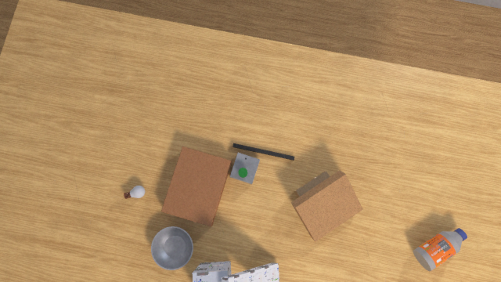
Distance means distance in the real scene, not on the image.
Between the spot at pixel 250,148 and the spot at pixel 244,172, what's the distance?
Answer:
9 cm
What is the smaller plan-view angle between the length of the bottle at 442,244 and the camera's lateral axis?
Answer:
32 deg
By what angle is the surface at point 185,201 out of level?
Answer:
0 deg
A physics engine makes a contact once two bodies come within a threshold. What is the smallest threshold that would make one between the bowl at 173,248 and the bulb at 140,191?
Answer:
10 cm
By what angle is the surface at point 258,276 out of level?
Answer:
53 deg
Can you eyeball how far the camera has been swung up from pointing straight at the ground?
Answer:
10 deg
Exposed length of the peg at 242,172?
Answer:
2 cm
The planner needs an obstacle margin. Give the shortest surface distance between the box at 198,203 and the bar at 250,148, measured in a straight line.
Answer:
4 cm
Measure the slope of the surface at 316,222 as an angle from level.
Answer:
29 deg
